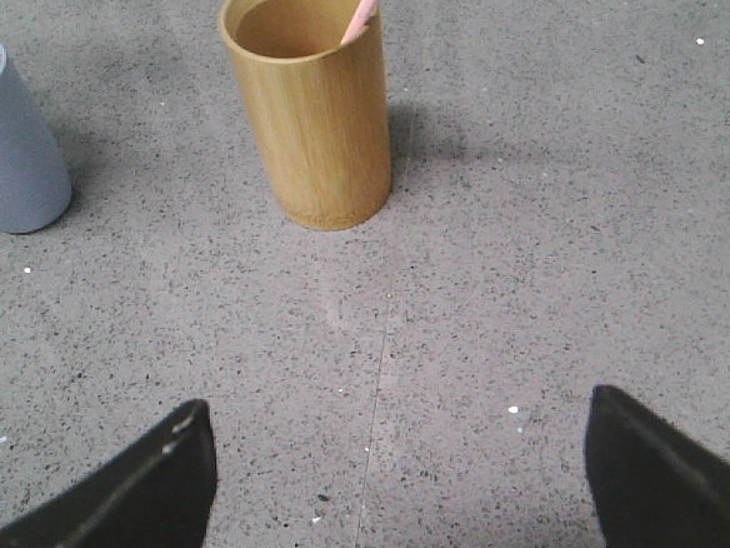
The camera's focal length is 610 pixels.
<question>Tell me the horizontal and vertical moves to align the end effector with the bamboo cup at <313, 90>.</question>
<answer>I'd say 1.6 inches to the left and 1.9 inches up.</answer>
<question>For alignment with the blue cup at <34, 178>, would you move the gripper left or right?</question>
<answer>The answer is left.</answer>
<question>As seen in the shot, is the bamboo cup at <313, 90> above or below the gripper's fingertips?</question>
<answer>In the shot, the bamboo cup at <313, 90> is above the gripper's fingertips.</answer>
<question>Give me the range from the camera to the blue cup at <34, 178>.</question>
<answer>That's 14.6 inches.</answer>
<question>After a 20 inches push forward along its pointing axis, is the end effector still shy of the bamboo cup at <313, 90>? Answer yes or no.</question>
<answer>no</answer>
